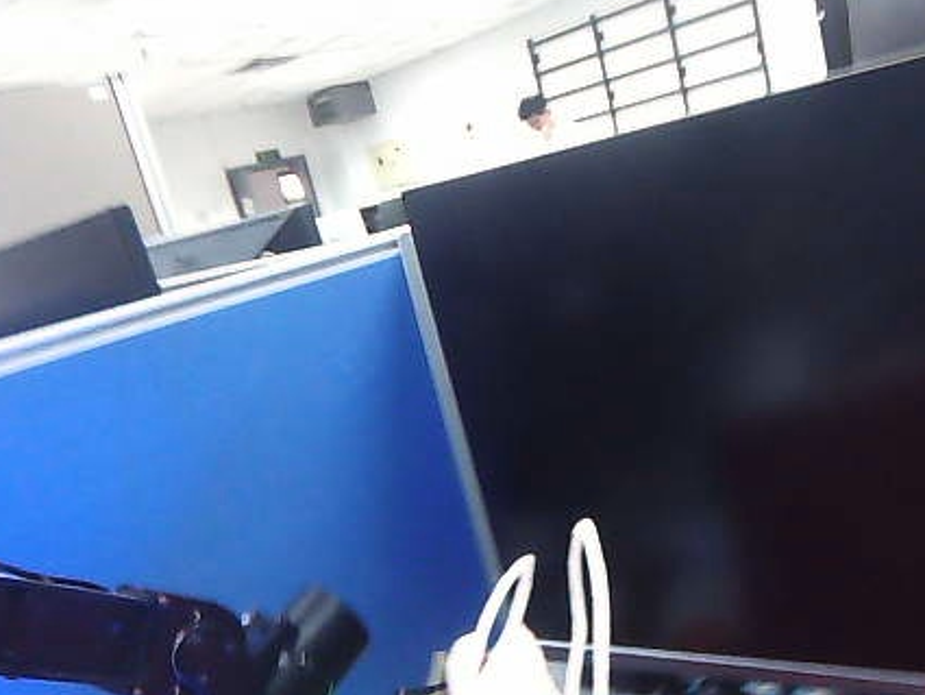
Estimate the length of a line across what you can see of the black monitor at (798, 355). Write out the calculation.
Physical size ≈ 35.9 cm
Endpoints: (798, 90), (798, 678)
Apparent size = 678 − 90 = 588 px
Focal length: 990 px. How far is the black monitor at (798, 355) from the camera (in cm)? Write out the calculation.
Depth = focal length × physical size / apparent size = 990 × 35.9 / 588 = 60.4 cm
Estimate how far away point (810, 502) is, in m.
0.591
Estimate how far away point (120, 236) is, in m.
1.070
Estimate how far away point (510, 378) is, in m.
0.690
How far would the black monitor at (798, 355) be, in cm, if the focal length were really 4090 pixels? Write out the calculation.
Depth = focal length × physical size / apparent size = 4090 × 35.9 / 588 = 249.7 cm
